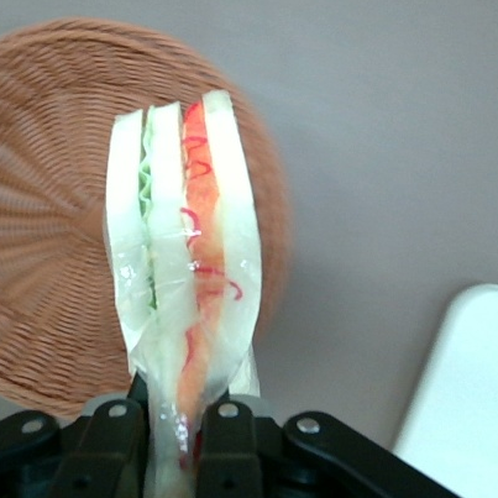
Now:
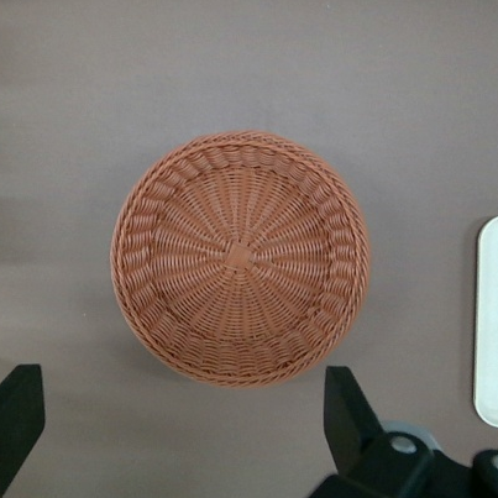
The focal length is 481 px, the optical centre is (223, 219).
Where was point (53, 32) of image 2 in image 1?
out of view
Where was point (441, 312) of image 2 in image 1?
[362, 388]
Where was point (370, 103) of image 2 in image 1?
[361, 59]
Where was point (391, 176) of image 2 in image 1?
[356, 176]
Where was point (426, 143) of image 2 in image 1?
[423, 146]
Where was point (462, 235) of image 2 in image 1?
[429, 293]
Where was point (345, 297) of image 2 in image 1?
hidden
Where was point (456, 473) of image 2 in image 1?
on the gripper
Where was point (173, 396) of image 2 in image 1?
out of view
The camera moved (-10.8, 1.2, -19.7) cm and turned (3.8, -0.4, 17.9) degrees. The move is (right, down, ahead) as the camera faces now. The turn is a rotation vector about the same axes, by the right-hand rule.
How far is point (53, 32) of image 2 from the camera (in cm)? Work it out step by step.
In image 1: out of view, so can't triangulate
Depth by eye: about 59.3 cm
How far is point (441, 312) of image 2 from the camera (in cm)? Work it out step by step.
In image 1: (362, 388)
Lens distortion: small
Without the rotation = (362, 388) rotated by (-3.8, 0.4, -17.9) degrees = (420, 371)
Disparity in y = 371 - 312 = 59 px
Pixels from centre = 371 - 219 = 152 px
Depth = (focal length * move down - pixels from centre * move ahead) / disparity = (481 * 1.2 - 152 * (-19.7)) / 59 = (577.2 - (-2994.4)) / 59 = 3571.6 / 59 = 60.5 cm
